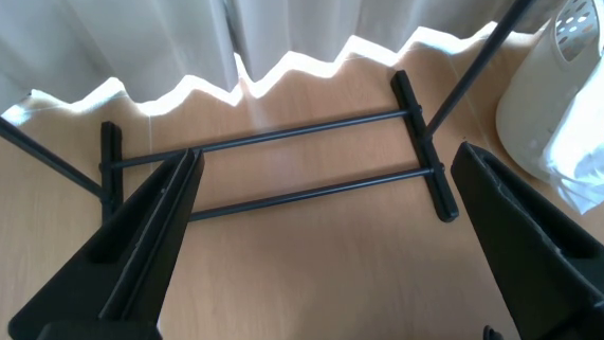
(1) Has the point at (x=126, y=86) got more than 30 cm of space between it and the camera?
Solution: Yes.
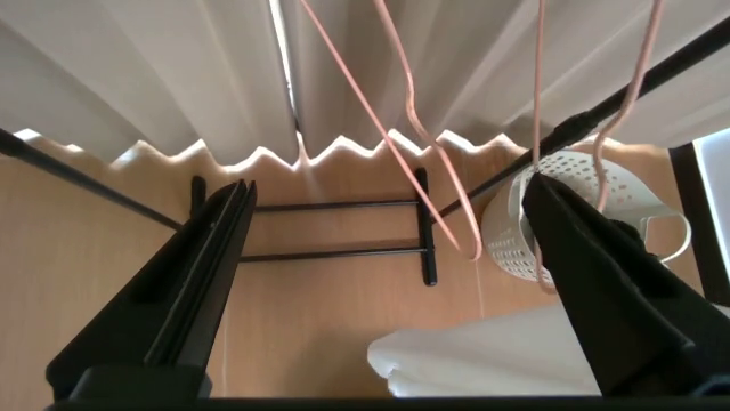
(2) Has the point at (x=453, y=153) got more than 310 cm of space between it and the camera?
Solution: No.
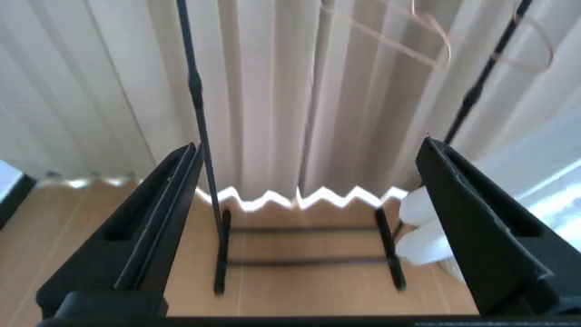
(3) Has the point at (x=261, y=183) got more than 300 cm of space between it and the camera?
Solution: No.
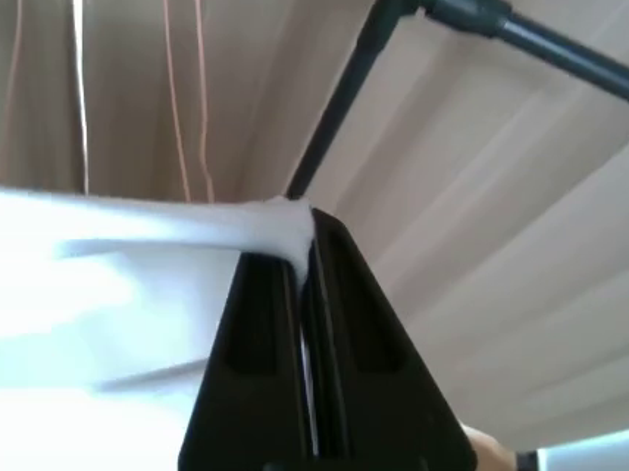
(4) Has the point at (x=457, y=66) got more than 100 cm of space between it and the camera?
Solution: No.
